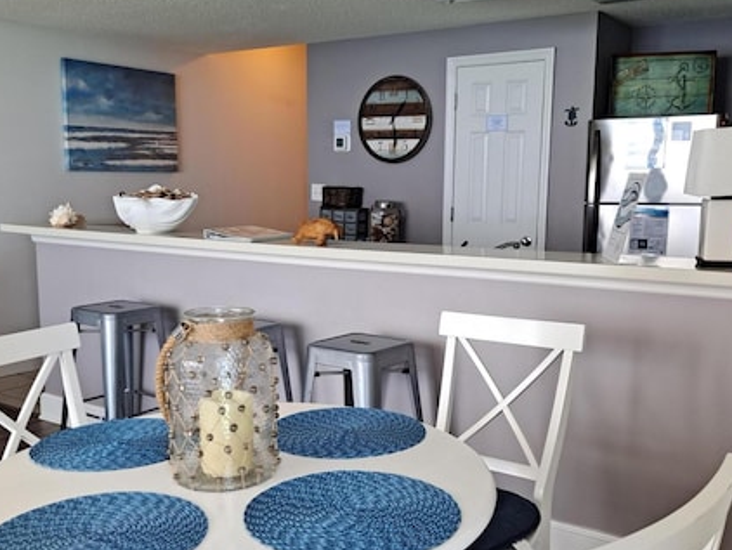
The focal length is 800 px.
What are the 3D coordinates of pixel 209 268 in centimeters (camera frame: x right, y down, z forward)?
(-70, -3, 355)

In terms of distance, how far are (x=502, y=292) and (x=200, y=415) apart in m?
1.49

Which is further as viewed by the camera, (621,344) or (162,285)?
(162,285)

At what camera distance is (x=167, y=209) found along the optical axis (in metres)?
3.53

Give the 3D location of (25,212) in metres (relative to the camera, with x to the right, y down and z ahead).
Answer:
(-2.19, -0.40, 5.13)

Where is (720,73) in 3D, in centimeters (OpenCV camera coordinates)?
(225, -127, 511)

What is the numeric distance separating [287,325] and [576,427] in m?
1.27

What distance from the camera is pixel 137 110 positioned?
5.67 metres

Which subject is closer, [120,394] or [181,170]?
[120,394]

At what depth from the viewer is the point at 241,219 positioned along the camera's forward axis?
258 inches

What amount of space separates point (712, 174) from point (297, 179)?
520 centimetres

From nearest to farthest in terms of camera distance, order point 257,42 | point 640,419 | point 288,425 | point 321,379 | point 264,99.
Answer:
point 288,425 < point 640,419 < point 321,379 < point 257,42 < point 264,99

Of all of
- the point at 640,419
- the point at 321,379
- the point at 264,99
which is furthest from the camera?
the point at 264,99

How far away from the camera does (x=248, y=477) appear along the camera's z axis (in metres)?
1.45

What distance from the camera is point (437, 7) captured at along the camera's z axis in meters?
4.61

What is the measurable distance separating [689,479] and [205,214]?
15.0 ft

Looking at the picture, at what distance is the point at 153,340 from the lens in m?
3.86

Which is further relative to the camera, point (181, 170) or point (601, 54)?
point (181, 170)

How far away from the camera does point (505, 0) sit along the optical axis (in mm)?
4442

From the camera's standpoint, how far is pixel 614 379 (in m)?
2.51

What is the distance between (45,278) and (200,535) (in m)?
3.38

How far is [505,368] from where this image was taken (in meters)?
2.70

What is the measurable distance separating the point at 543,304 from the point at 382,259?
24.2 inches
